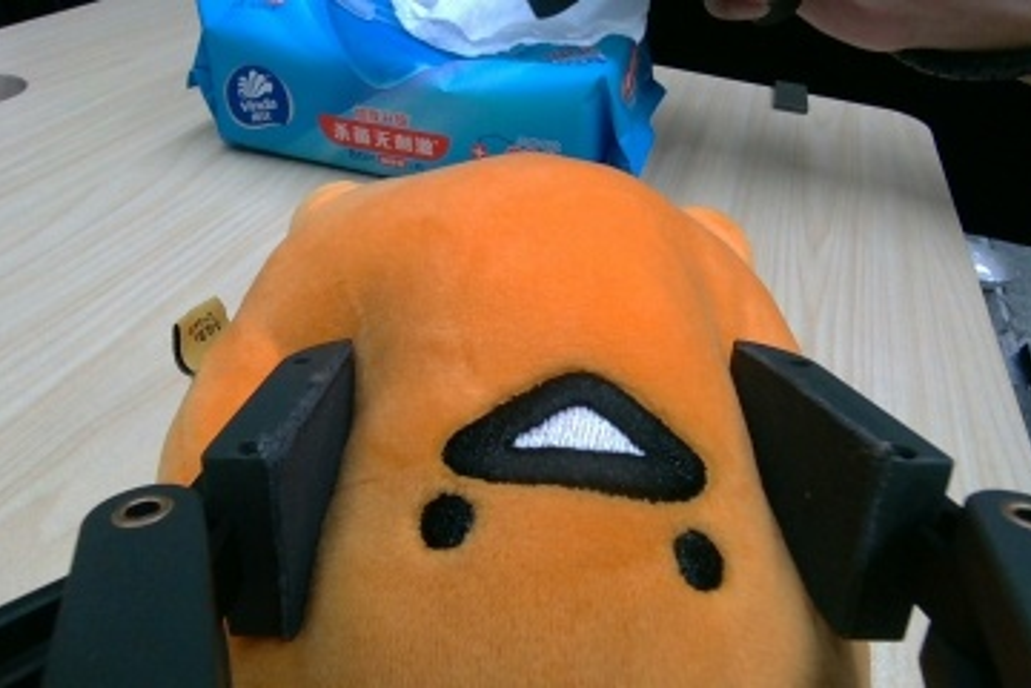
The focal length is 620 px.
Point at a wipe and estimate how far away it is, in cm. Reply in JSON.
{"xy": [471, 27], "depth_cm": 25.4}
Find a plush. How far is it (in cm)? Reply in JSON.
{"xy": [551, 551], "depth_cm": 7.0}
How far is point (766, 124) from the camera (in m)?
0.369
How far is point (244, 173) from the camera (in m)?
0.291
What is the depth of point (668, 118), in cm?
36.6
